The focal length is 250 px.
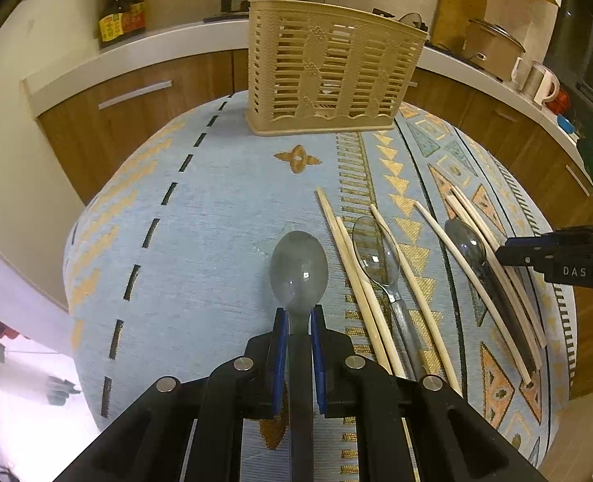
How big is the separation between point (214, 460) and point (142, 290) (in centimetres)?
13.5

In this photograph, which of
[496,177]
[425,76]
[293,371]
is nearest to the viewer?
[293,371]

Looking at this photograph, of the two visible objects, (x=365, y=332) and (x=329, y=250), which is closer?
(x=365, y=332)

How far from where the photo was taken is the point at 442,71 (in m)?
0.39

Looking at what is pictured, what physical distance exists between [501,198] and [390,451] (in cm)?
35.1

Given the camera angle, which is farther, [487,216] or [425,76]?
[425,76]

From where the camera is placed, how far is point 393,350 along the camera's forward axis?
13.3cm

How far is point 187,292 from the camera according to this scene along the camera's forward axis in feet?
0.48

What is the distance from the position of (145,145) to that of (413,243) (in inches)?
11.43

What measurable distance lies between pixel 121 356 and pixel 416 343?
18.8 centimetres

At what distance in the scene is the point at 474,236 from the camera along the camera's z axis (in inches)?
7.67

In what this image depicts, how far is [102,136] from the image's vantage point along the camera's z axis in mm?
343

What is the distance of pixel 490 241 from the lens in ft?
0.65

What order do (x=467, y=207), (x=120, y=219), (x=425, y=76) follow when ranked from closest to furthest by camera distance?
(x=120, y=219), (x=467, y=207), (x=425, y=76)

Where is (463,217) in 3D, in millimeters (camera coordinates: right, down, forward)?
(169, -25, 212)

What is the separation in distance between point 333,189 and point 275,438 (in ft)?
0.62

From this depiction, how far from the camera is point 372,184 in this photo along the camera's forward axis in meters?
0.22

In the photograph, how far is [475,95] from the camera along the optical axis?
1.492 ft

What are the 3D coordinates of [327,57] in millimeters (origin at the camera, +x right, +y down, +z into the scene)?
(27, -173, 187)

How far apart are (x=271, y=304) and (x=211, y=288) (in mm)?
39

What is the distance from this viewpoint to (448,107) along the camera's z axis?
495 mm

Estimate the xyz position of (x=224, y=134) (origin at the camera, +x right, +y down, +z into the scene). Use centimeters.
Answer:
(-7.7, -11.4, 24.4)

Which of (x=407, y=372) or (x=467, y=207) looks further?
(x=467, y=207)
